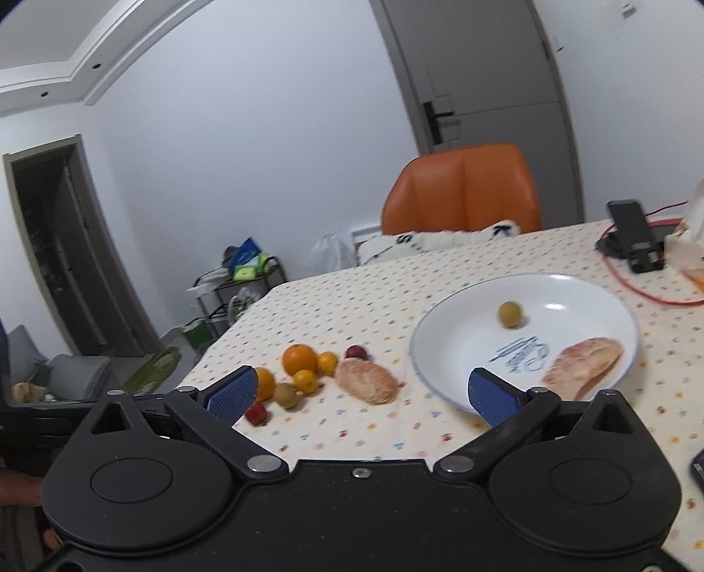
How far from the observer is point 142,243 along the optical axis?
2272mm

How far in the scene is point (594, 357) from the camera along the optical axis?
0.205 metres

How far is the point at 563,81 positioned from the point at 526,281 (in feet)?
5.511

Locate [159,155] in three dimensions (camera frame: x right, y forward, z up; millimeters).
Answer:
(-1474, 1907, 978)

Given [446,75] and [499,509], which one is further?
[446,75]

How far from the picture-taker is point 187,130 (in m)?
1.797

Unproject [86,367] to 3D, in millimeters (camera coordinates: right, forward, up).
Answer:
(-1359, 1158, -382)

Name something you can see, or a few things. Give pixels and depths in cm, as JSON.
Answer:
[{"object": "white plate", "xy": [572, 304], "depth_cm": 28.6}, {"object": "small yellow-brown fruit", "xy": [511, 313], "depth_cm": 31.0}]

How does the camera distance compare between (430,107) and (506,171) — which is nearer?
(506,171)

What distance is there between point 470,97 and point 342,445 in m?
1.745

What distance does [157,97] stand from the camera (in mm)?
1708

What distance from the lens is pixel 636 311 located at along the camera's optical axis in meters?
0.261

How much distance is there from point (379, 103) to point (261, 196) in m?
0.912

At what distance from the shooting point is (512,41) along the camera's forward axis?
1231mm

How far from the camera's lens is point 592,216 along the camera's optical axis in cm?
144.2

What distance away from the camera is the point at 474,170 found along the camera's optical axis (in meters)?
0.822

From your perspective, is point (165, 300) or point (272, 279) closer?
point (272, 279)

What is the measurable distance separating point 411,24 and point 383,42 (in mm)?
185
